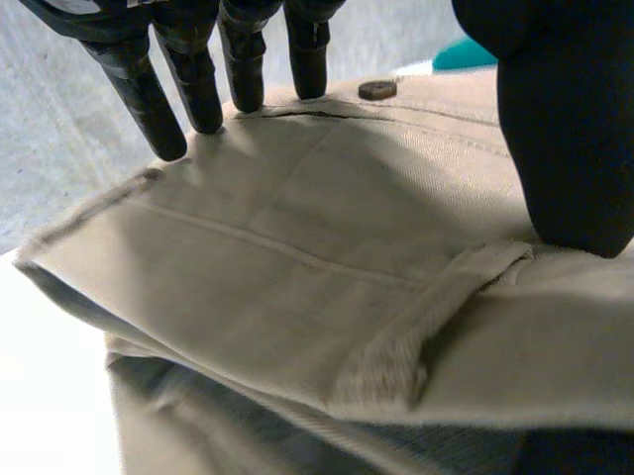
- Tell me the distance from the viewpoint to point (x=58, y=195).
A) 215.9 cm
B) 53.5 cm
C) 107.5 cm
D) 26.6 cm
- B
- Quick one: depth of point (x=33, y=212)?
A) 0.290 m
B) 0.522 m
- B
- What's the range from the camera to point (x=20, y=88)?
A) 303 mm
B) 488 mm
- B
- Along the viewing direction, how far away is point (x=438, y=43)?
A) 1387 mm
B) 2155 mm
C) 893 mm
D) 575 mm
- C
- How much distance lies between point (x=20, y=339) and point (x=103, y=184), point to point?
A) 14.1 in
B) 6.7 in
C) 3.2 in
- A
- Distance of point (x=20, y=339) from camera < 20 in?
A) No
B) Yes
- B
